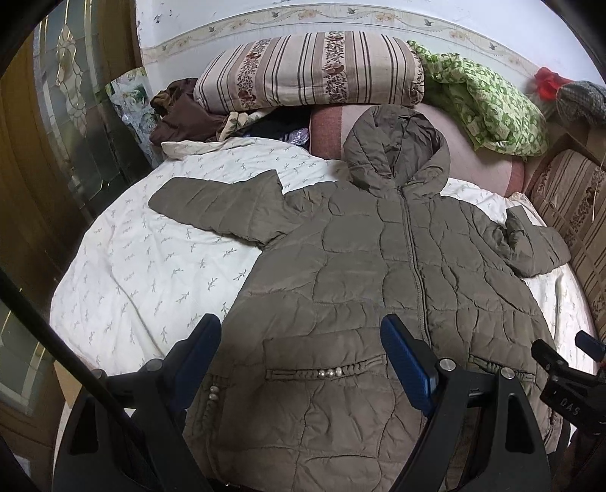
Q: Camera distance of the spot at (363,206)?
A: 17.4 inches, roughly.
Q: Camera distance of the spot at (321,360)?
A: 9.4 inches, roughly.
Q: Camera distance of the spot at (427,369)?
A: 2.6 inches, roughly.
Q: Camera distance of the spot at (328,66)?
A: 20.0 inches, roughly.
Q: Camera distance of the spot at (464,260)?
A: 13.6 inches, roughly.
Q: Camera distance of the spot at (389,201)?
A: 18.0 inches, roughly.
